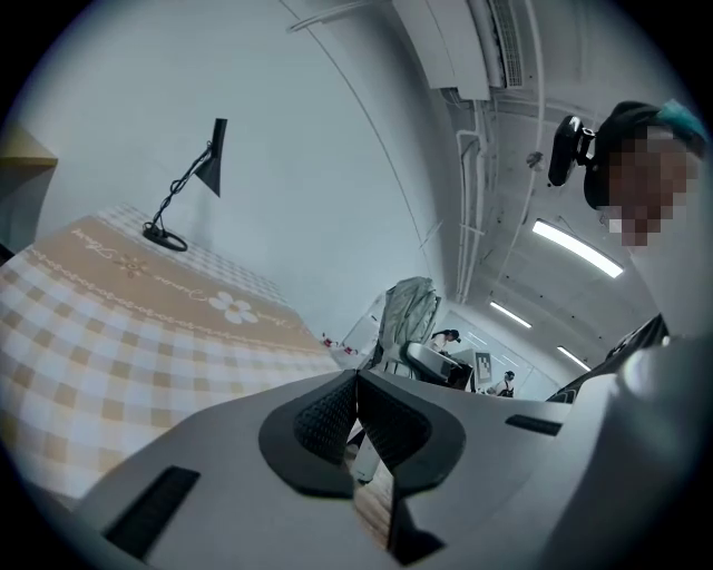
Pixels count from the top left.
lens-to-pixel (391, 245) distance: 1.74 m
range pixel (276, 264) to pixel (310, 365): 0.77 m
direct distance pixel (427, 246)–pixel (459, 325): 2.78 m
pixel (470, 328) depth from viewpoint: 3.70 m
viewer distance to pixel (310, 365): 0.54 m
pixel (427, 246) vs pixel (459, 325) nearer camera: pixel (427, 246)
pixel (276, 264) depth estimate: 1.06 m
